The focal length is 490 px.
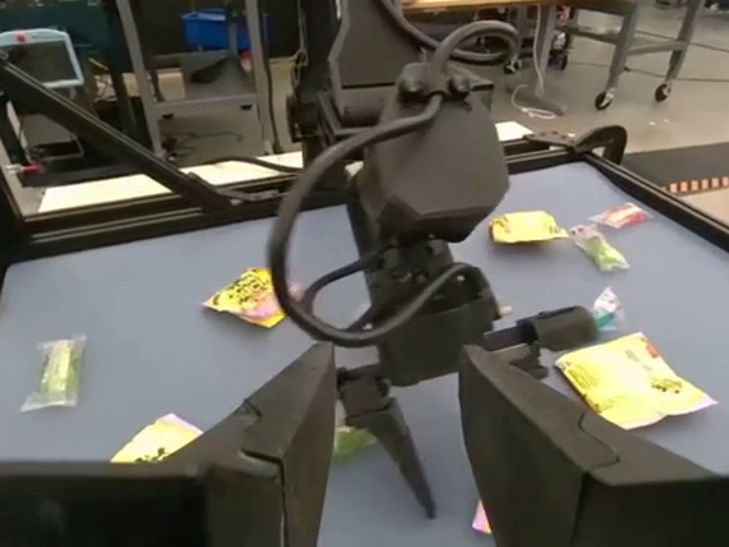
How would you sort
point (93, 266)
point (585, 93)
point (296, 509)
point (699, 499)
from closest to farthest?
1. point (699, 499)
2. point (296, 509)
3. point (93, 266)
4. point (585, 93)

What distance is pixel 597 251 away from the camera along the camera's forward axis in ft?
1.666

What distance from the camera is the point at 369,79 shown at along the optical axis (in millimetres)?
298

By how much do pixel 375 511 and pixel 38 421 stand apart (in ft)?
0.821

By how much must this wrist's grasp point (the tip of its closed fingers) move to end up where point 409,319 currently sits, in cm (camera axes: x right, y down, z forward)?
(1.2, 0.2, 11.6)

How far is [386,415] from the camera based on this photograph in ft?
0.923

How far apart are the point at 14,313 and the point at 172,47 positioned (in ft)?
9.858

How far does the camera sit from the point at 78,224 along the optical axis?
56.0 cm

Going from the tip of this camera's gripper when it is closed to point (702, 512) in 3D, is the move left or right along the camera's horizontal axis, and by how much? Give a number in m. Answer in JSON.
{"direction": "right", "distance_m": 0.021}

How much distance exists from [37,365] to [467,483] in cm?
34.5

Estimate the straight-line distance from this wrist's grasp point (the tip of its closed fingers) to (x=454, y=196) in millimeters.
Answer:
126

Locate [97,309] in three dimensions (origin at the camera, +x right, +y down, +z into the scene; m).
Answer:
(-0.246, 0.033, 0.448)

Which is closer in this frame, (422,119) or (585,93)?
(422,119)

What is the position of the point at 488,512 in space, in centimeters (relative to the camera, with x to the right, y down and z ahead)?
(2.2, 4.3, 8.8)

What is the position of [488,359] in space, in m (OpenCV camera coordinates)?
(0.024, 0.017, 0.098)

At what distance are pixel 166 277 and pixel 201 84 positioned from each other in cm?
261.2

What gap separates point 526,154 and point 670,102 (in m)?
3.620

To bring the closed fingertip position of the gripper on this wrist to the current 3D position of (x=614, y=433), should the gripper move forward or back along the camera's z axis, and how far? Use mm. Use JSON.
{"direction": "back", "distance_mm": 41}

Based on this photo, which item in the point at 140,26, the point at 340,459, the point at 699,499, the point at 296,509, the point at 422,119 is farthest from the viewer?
the point at 140,26

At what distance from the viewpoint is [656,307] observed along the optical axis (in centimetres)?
44.9

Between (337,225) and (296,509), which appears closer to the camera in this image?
(296,509)

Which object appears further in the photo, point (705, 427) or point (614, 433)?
point (705, 427)

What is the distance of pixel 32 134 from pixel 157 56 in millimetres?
859

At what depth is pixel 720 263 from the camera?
1.660ft

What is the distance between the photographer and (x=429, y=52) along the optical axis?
0.298 m

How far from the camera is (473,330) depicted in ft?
0.761

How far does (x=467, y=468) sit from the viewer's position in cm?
32.0
